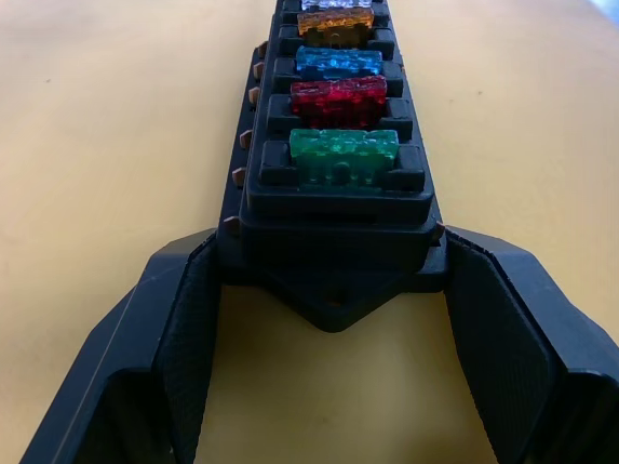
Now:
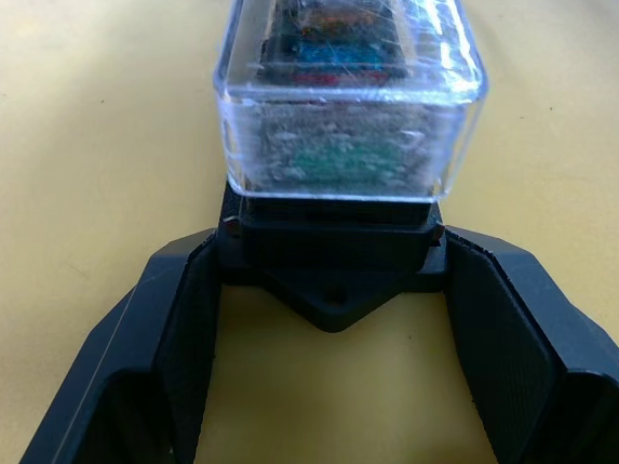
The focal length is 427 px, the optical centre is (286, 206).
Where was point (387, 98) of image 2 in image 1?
moved
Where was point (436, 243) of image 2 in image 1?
on the gripper
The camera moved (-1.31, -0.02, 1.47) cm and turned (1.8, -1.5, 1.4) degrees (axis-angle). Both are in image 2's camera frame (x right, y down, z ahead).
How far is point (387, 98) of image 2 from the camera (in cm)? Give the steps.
Match in image 1: it moved, so can't triangulate
Depth by eye ≈ 6.3 cm
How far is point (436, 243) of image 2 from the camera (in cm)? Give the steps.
Match in image 1: it moves with the camera, so can't triangulate
Depth by eye ≈ 9.1 cm
